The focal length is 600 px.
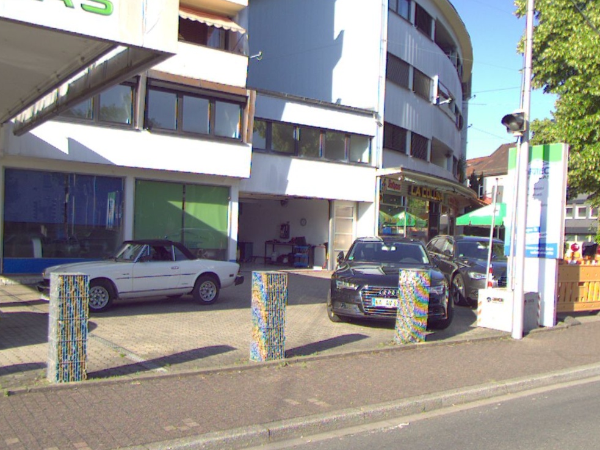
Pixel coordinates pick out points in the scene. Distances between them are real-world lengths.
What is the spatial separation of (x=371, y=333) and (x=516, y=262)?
2.46 m

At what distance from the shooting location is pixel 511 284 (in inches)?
370

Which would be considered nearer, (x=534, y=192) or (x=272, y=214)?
(x=534, y=192)

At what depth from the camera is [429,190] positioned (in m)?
28.6

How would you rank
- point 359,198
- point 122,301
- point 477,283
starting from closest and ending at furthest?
point 122,301, point 477,283, point 359,198

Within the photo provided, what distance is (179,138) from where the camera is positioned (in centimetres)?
1780

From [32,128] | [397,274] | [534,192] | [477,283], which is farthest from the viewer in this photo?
[32,128]

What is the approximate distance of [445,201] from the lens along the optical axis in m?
32.5

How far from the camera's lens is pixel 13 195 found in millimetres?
15697

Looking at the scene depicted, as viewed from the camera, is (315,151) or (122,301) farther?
(315,151)

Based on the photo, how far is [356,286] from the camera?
9.24 m

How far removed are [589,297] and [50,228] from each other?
13.4 metres

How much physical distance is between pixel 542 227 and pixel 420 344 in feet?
13.2

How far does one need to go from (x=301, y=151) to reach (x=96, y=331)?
14470 millimetres

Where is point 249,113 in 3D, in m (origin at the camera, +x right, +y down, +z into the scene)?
(-1.72, -3.59, 20.25)

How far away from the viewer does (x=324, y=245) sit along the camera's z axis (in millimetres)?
23409

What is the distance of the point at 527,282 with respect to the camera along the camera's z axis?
36.1 ft

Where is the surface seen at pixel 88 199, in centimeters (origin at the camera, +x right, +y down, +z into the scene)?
(-615, -71, 1697)

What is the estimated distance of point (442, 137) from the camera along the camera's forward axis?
30.9 metres

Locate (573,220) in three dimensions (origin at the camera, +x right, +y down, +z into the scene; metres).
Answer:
(28.97, -0.44, 66.98)

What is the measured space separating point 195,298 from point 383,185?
13.7 m

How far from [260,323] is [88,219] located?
11717mm

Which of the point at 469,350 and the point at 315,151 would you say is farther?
the point at 315,151
